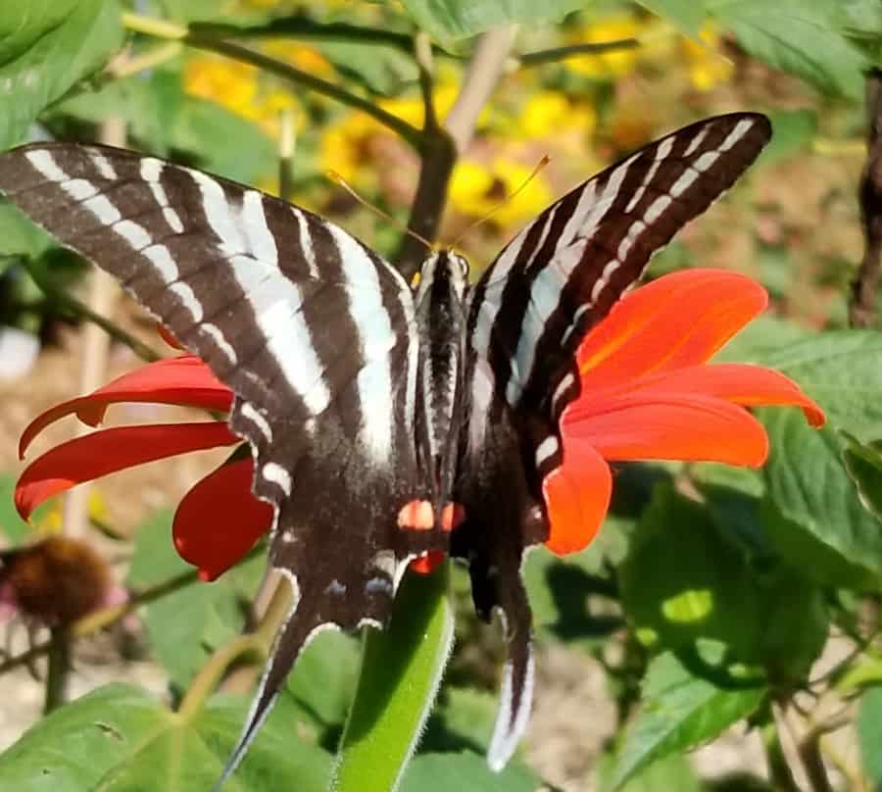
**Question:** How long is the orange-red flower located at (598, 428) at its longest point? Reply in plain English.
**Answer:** I'd put the orange-red flower located at (598, 428) at 7.3 cm.

